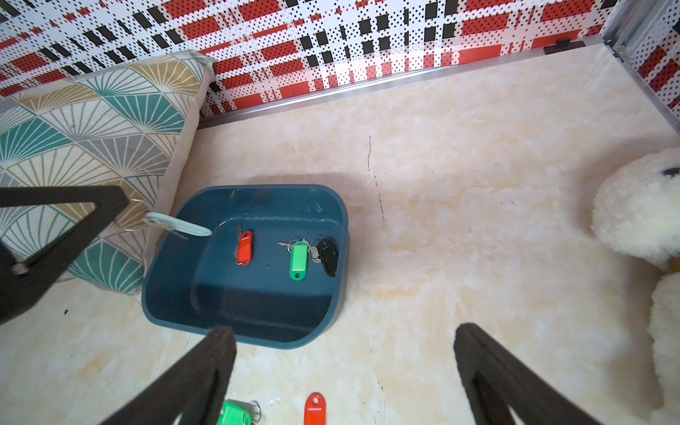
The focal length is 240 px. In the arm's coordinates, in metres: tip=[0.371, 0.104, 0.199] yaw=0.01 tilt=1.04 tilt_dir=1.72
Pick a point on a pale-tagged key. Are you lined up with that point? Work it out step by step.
Pale-tagged key: pixel (180, 226)
Going straight down, the gripper lands at: (386, 359)
Error right in the image ≈ -0.227 m
Error up in the image ≈ 0.127 m
Image right, in the arm's axes = (cos(yaw), sin(yaw)) = (cos(0.01), sin(0.01)) = (1.000, 0.010)
Image up, in the arm's axes = (-sin(yaw), cos(yaw)) = (-0.010, 1.000)
Move = error right * image right + error up * image up = -0.227 * (1.000, 0.010) + 0.127 * (-0.010, 1.000) = (-0.228, 0.125) m
New position = tip + move = (0.371, 0.104) + (-0.228, 0.125) = (0.143, 0.229) m
Length of the move = sqrt((-0.228)^2 + 0.125^2) = 0.260 m
Lined up (within 0.02 m)? 0.260 >= 0.02, so no
